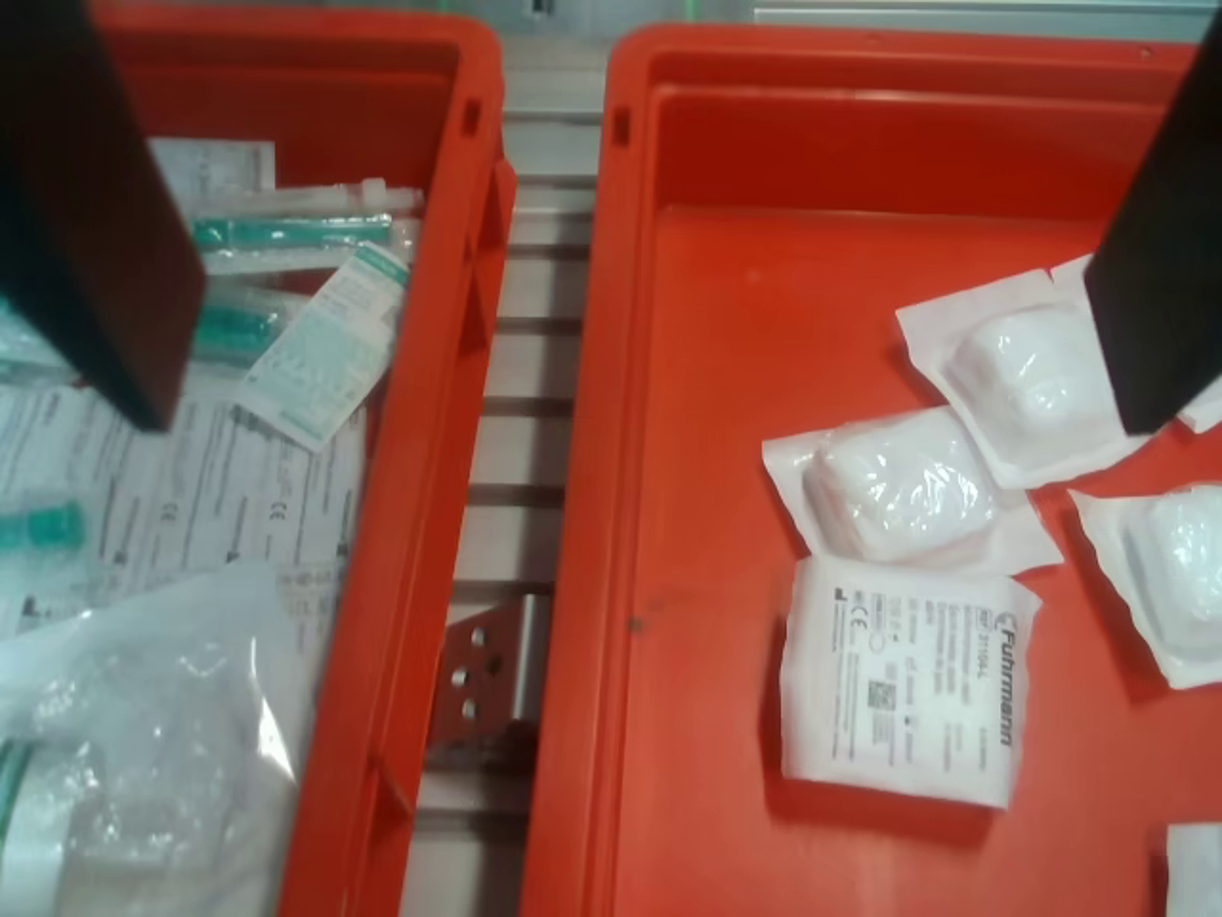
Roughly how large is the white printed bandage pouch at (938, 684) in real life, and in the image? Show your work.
Physical size ≈ 7.4 cm
Edges: (781, 665), (1026, 696)
Size in the image = √((1026 − 781)² + (696 − 665)²) = 247 px
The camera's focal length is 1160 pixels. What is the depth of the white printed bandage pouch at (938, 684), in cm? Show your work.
Distance = focal length × physical size ÷ size in the image = 1160 × 7.4 ÷ 247 = 34.8 cm
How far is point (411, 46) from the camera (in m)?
0.438
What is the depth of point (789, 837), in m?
0.361
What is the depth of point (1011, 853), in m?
0.358
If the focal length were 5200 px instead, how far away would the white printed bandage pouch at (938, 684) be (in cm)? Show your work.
Distance = focal length × physical size ÷ size in the image = 5200 × 7.4 ÷ 247 = 155.8 cm
